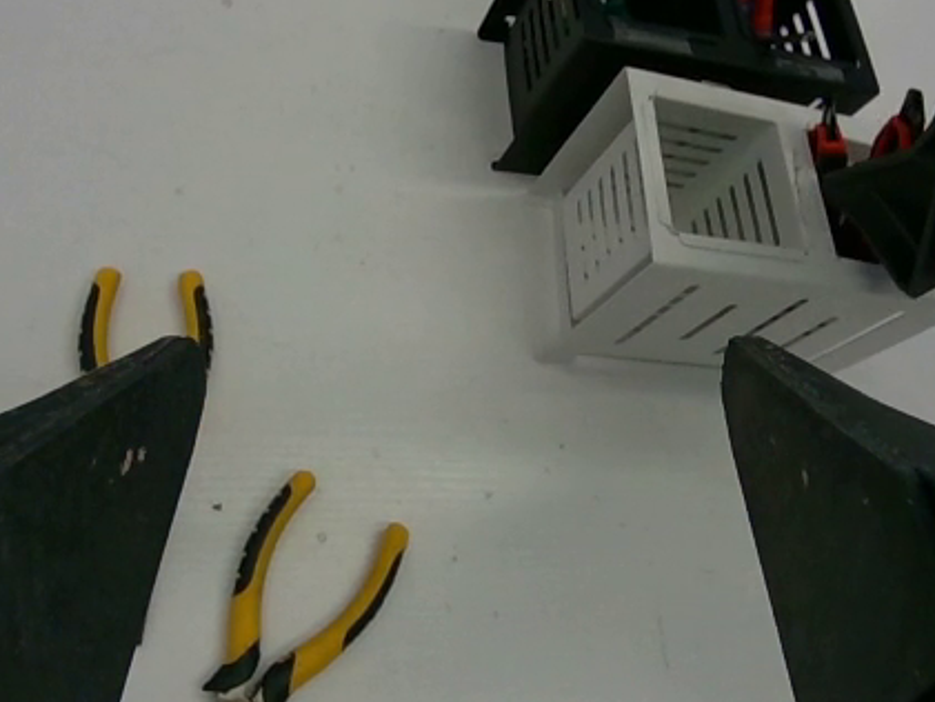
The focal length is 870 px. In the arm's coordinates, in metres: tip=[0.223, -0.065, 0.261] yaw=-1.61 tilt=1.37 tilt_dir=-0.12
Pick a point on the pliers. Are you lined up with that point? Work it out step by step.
Pliers: pixel (249, 700)
Spot straight below the gripper: (270, 558)
Error right in the image ≈ -0.002 m
Error up in the image ≈ -0.055 m
Image right, in the arm's axes = (cos(yaw), sin(yaw)) = (cos(-1.61), sin(-1.61)) = (-0.039, -0.999)
Image up, in the arm's axes = (-sin(yaw), cos(yaw)) = (0.999, -0.039)
Move = error right × image right + error up × image up = -0.002 × (-0.039, -0.999) + (-0.055) × (0.999, -0.039) = (-0.055, 0.004) m
Target = tip + move = (0.223, -0.065) + (-0.055, 0.004) = (0.168, -0.061) m
Distance to move = √((-0.055)² + 0.004²) = 0.055 m
Lined up (within 0.02 m)? 0.055 ≥ 0.02, so no
